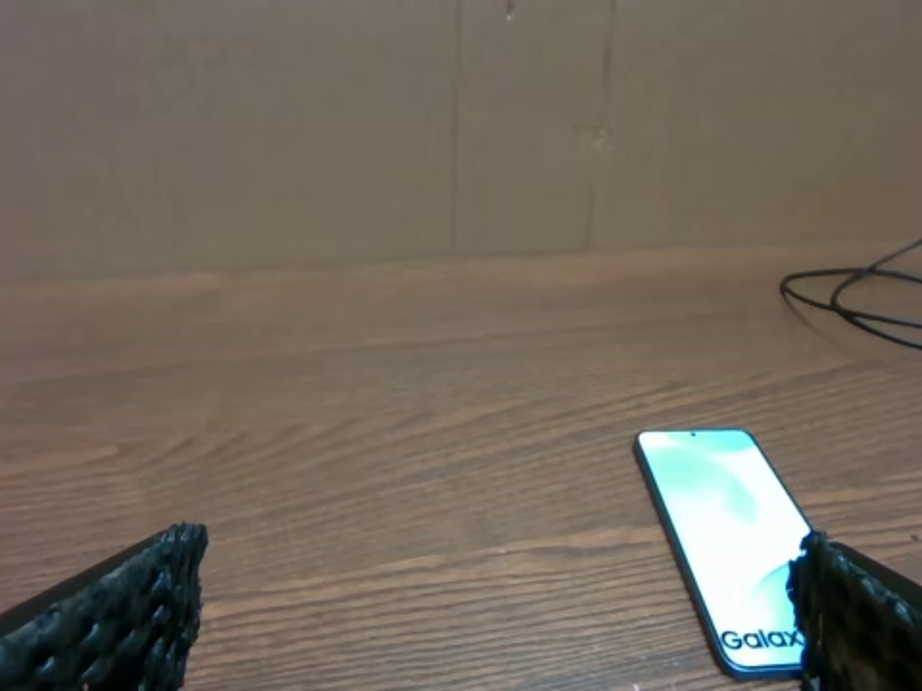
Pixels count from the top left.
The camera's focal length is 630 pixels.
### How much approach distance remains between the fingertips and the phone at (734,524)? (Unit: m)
0.179 m

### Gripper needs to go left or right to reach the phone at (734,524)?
right

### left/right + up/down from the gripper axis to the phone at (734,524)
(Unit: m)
right 0.117 m; down 0.153 m

